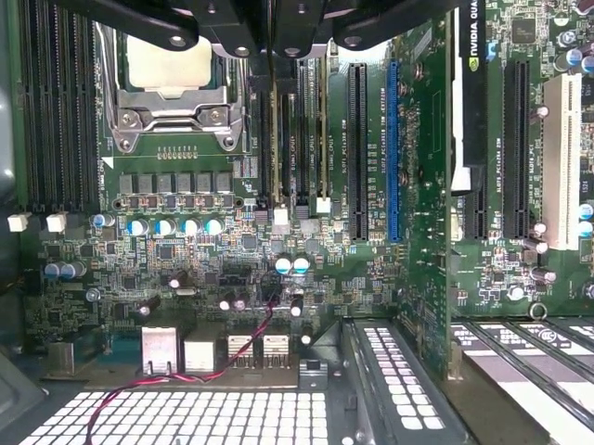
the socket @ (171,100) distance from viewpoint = 19 cm.
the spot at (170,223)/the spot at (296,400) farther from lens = The spot at (170,223).
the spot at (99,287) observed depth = 20 cm.
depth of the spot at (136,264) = 20 cm.
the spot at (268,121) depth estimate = 19 cm.
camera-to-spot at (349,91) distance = 19 cm.
